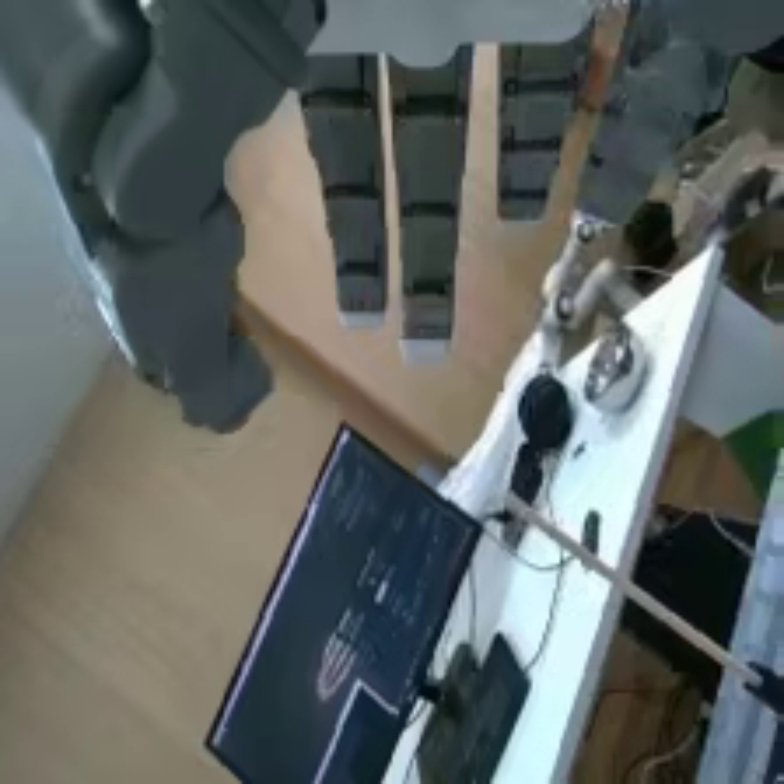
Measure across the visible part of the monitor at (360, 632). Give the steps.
Physical span ~ 32.1 cm
Endpoints: (272, 594), (429, 662)
Apparent span = sqrt((429 - 272)**2 + (662 - 594)**2) = 171 px
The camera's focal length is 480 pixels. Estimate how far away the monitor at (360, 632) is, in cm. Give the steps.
Depth = focal length * physical span / apparent span = 480 * 32.1 / 171 = 90.1 cm
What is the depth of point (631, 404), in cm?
72.8
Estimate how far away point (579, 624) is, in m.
0.615
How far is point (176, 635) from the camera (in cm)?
241.5
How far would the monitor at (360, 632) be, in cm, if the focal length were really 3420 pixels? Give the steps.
Depth = focal length * physical span / apparent span = 3420 * 32.1 / 171 = 642.0 cm
